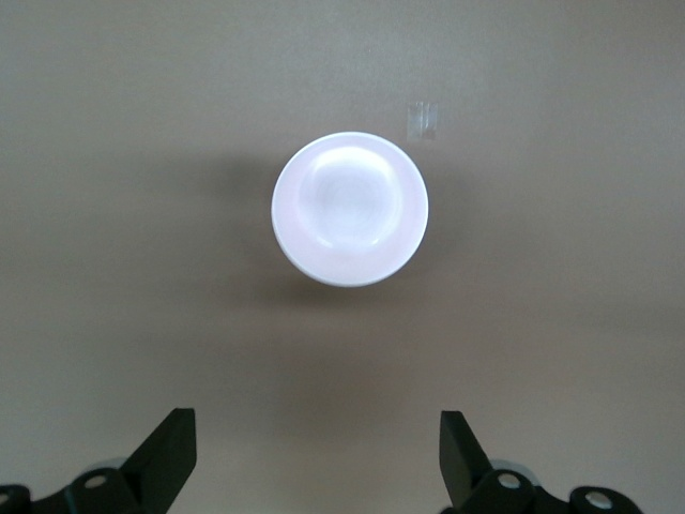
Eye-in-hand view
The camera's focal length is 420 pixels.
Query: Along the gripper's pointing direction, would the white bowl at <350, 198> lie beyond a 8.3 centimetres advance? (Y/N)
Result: Y
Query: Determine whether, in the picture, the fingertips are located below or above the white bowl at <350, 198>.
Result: below
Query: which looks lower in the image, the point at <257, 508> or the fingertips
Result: the point at <257, 508>
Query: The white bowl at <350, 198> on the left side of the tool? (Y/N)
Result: N
